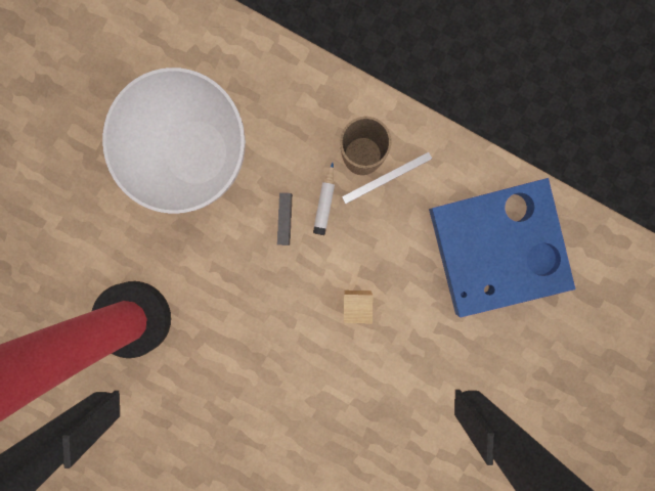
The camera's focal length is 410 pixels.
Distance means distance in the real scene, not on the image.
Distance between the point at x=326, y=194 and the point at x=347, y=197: 0.9 inches
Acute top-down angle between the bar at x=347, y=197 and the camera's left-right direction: 27°
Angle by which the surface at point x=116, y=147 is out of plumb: 16°
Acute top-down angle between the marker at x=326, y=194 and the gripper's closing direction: 79°
